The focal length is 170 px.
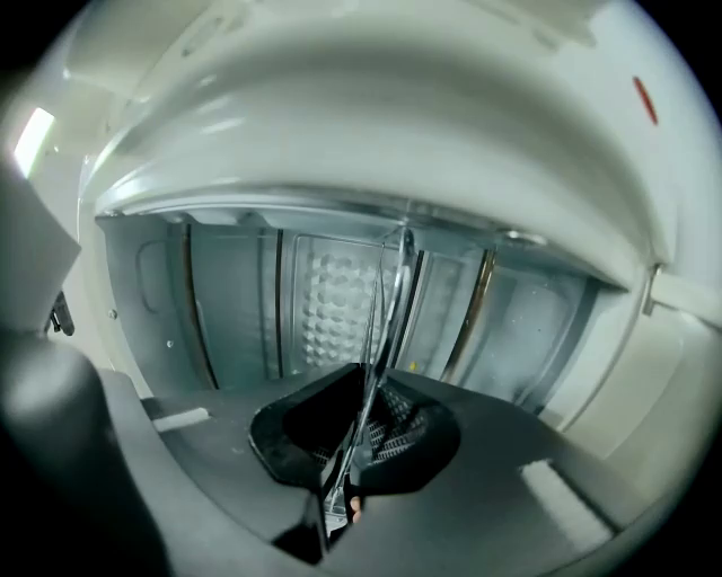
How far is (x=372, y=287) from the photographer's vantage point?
0.876 ft

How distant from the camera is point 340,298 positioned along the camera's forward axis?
0.277 m

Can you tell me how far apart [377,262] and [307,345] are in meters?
0.203

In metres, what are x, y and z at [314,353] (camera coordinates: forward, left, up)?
(0.308, 0.091, -0.136)

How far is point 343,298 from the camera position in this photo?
0.906 ft

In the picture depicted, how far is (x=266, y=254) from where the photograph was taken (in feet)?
0.702

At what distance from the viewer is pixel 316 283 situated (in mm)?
273

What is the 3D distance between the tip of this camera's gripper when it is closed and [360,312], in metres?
0.173

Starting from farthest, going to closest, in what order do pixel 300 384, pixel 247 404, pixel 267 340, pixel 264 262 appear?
pixel 267 340 > pixel 264 262 > pixel 300 384 > pixel 247 404

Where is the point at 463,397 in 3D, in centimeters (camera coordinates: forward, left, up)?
(6.0, -4.5, -5.0)

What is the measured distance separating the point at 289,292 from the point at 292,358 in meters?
0.146

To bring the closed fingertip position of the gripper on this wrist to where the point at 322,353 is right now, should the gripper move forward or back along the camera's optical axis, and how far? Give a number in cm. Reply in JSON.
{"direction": "forward", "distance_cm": 20.0}

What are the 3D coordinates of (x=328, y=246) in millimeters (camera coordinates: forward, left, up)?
(258, 50, 57)

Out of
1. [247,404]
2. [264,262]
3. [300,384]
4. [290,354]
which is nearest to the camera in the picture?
[247,404]

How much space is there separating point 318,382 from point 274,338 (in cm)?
22.2

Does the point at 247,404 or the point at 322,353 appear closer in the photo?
the point at 247,404

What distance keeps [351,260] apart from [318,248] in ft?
0.181

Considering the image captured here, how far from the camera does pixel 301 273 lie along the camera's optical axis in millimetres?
269

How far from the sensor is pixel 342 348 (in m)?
0.300

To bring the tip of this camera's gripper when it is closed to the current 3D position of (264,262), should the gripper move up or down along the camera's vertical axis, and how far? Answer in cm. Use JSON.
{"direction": "up", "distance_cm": 8.2}

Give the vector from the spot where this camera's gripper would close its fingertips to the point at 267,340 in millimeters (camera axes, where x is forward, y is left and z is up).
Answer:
(146, 147, -43)

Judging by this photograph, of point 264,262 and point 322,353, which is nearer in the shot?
point 264,262

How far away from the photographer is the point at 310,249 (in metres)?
0.260

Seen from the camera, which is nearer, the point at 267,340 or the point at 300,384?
the point at 300,384

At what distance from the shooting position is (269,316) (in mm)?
242

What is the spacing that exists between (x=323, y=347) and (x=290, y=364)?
3.09 inches
